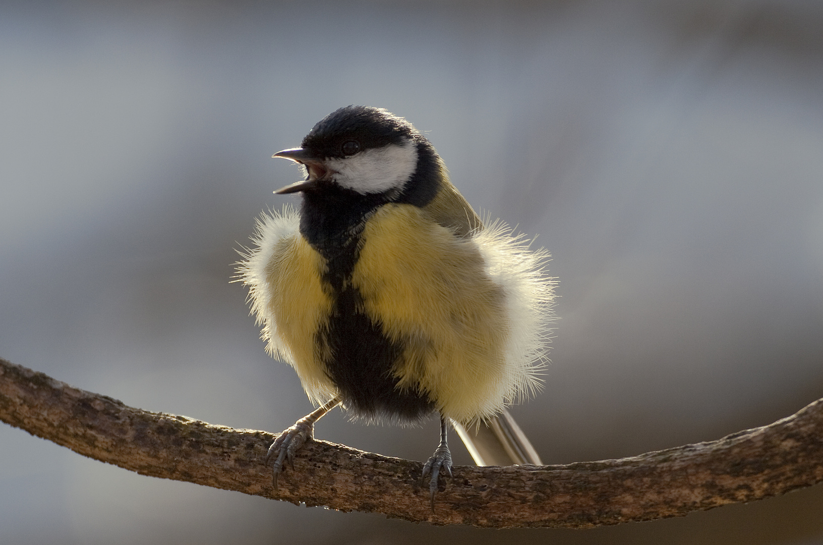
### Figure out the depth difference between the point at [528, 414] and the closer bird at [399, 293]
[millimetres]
87 mm

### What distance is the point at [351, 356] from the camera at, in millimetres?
184 mm

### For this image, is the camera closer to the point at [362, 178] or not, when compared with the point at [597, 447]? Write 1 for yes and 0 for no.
1

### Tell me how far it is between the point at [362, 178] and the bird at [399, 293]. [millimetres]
27 mm

